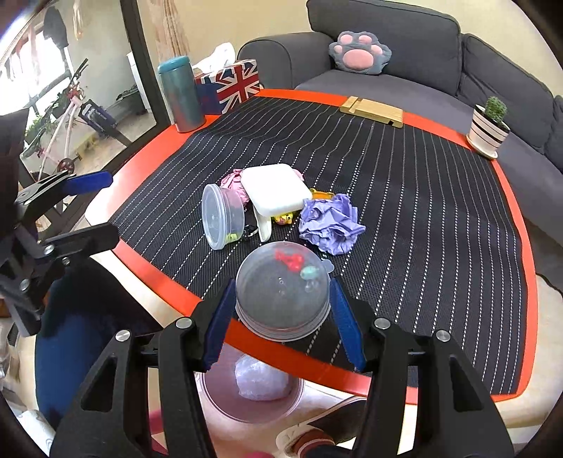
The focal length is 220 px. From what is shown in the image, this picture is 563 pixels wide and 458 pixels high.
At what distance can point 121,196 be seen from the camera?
28.5cm

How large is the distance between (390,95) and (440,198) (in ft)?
1.779

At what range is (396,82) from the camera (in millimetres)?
674

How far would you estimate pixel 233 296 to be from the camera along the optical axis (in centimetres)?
11.1

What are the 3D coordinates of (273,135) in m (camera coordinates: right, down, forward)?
(-0.013, -0.152, 0.333)

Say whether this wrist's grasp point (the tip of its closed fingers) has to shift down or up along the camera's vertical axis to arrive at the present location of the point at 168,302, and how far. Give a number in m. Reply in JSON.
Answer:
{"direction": "down", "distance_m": 0.033}

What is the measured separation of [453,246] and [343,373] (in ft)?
0.581

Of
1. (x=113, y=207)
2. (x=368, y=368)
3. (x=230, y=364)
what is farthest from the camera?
(x=230, y=364)

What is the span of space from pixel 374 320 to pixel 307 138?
0.300m

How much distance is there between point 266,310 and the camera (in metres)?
0.113

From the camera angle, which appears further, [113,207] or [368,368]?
[113,207]

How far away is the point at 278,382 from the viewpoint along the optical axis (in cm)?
46.5

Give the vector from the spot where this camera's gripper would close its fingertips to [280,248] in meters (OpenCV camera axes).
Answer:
(-0.001, -0.024, 0.011)

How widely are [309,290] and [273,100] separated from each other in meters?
0.462

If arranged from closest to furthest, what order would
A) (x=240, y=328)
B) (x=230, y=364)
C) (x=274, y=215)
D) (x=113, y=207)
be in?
(x=240, y=328)
(x=274, y=215)
(x=113, y=207)
(x=230, y=364)

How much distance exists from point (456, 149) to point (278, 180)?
372 millimetres

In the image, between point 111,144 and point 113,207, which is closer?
point 113,207

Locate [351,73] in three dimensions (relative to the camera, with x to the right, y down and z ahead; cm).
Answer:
(30.1, -66.4, 72.3)

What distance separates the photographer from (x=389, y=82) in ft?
2.169

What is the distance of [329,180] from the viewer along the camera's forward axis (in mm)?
251

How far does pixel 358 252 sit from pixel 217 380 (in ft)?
1.444

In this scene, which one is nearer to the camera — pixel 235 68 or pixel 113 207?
pixel 113 207

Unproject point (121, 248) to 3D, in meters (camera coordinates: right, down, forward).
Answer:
(-0.202, 0.026, 0.220)

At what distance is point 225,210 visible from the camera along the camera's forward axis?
172 mm

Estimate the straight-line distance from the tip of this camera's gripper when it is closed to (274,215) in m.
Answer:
0.079

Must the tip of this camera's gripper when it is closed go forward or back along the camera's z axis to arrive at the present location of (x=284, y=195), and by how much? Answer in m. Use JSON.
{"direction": "forward", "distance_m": 0.066}

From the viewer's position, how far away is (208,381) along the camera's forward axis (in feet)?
1.150
